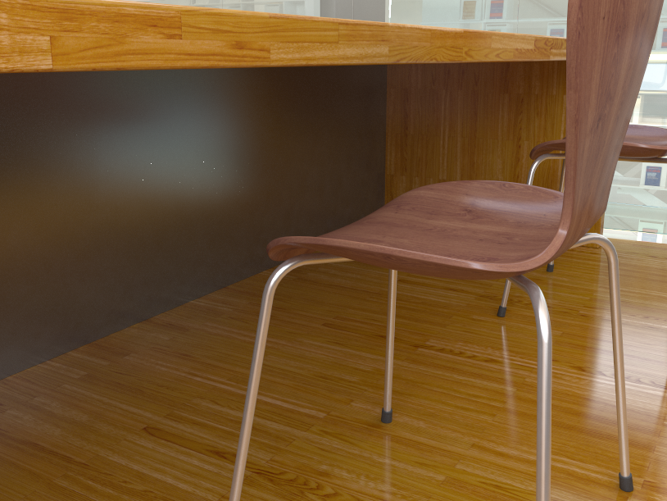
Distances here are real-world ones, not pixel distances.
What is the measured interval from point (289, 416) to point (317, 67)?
1.18 meters

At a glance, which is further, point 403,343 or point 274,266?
point 274,266

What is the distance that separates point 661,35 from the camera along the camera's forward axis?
2107 mm

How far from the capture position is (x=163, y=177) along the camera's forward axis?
1595 mm

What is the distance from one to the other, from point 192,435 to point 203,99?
33.1 inches

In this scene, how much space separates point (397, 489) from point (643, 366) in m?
0.64

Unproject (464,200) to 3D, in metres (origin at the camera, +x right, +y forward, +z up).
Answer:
(0.17, 0.96, 0.07)

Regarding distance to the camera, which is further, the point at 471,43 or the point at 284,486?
the point at 471,43

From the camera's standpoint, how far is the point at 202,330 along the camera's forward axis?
155 cm

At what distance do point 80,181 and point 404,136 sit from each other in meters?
1.30

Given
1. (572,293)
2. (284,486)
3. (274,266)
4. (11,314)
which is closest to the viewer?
(284,486)

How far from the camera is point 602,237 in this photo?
85cm

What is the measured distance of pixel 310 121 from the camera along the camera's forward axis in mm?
2068

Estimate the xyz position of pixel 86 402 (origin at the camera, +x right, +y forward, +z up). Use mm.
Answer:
(-417, 1232, -255)

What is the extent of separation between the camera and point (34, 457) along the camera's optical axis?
1065mm

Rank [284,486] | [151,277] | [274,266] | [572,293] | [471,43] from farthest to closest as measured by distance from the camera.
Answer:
[274,266], [572,293], [151,277], [471,43], [284,486]

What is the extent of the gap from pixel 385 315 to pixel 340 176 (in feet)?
2.39

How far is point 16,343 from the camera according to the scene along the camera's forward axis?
133cm

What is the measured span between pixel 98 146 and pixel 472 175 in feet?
4.28

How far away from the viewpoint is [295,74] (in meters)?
1.97

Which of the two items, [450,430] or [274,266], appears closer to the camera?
[450,430]

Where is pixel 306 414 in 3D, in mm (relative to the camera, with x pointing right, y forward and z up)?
(-45, 1192, -267)

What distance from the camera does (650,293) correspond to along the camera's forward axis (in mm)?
1794
